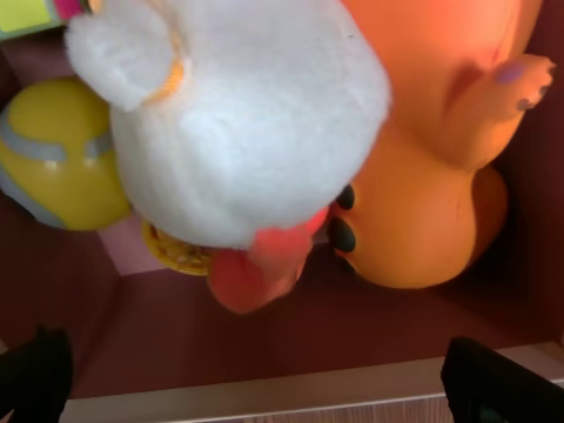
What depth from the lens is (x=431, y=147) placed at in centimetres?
11.0

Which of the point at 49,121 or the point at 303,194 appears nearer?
the point at 303,194

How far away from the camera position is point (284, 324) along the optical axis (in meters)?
0.163

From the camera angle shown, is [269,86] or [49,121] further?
[49,121]

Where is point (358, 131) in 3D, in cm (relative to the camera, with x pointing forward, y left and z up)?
(9.1, -1.8, 1.9)

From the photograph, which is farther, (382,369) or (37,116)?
(382,369)

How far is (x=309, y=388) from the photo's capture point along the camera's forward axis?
0.137 metres

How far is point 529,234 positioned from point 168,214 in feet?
0.404

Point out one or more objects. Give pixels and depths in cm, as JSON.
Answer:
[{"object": "mauve floor", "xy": [235, 341], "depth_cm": 16.0}, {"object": "white plush toy", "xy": [225, 106], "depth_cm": 8.2}, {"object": "orange toy", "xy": [436, 201], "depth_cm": 11.9}, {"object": "yellow ball", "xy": [58, 153], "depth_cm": 11.6}]

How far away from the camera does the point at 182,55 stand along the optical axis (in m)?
0.079

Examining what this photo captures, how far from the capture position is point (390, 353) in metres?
0.142

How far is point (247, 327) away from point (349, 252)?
60 millimetres

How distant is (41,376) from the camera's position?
0.257 ft

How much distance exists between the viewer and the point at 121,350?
166 millimetres

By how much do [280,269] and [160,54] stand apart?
6.4 cm

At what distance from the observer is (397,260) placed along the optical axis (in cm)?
13.1

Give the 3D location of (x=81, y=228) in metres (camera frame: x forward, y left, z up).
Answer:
(0.137, 0.074, -0.006)

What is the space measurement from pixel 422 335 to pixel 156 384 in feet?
0.344
